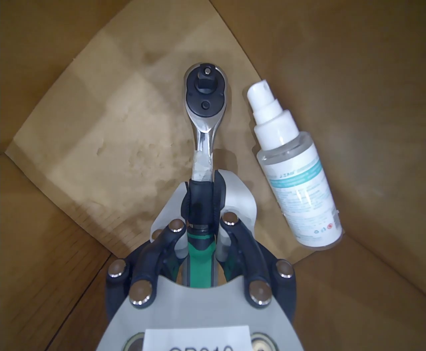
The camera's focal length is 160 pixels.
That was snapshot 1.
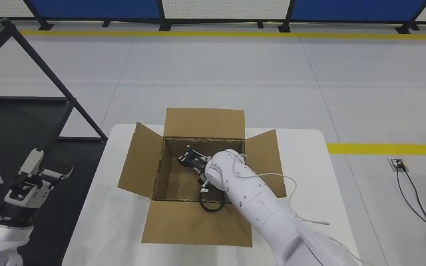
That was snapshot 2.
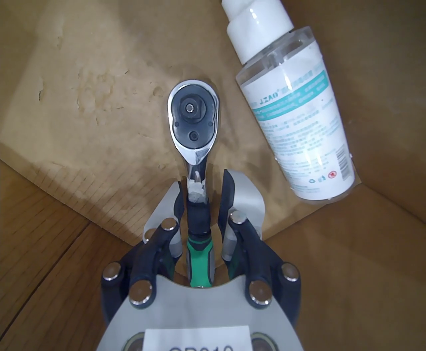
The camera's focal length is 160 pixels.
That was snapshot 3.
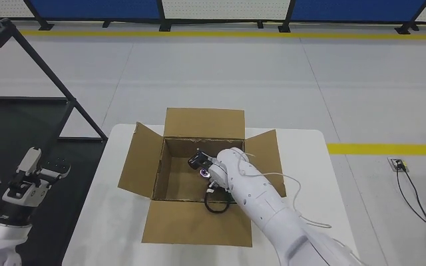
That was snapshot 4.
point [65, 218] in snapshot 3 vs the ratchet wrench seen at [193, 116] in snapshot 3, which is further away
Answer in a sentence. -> Of point [65, 218] in snapshot 3 and the ratchet wrench seen at [193, 116] in snapshot 3, the camera is farther from point [65, 218] in snapshot 3.
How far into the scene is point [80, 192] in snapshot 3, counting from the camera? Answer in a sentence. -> Point [80, 192] in snapshot 3 sits 13.8 centimetres from the camera.
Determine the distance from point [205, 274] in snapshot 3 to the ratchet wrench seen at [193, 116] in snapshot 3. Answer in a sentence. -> Point [205, 274] in snapshot 3 and the ratchet wrench seen at [193, 116] in snapshot 3 sit about 11.2 centimetres from each other.
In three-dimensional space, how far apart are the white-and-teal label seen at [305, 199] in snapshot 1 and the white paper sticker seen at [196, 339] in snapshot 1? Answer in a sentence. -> As the crow flies, the white-and-teal label seen at [305, 199] in snapshot 1 to the white paper sticker seen at [196, 339] in snapshot 1 is 10.3 centimetres.
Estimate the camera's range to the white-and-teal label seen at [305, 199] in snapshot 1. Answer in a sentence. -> The z-distance from the camera to the white-and-teal label seen at [305, 199] in snapshot 1 is 11.2 centimetres.
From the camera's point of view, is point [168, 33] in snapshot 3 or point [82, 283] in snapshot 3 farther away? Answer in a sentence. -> Between point [82, 283] in snapshot 3 and point [168, 33] in snapshot 3, the one lying at greater depth is point [82, 283] in snapshot 3.
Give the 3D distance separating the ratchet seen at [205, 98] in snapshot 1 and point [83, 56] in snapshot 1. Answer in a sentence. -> A string stretched from the ratchet seen at [205, 98] in snapshot 1 to point [83, 56] in snapshot 1 would measure 10.5 centimetres.
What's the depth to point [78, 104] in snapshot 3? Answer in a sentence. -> Measured from the camera, point [78, 104] in snapshot 3 is 10.4 centimetres away.
